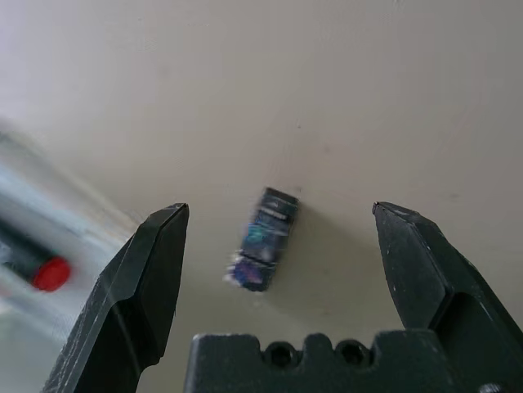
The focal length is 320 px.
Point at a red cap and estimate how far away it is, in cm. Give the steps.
Pixel: (53, 273)
Endpoints: (42, 265), (61, 285)
Size in the image = √((61 - 42)² + (285 - 265)²) = 28 px
Real size ≈ 1.3 cm
Distance = focal length · real size / size in the image = 320 · 1.3 / 28 = 14.9 cm
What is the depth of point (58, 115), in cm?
19.0
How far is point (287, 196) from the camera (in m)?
0.141
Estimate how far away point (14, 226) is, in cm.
16.8
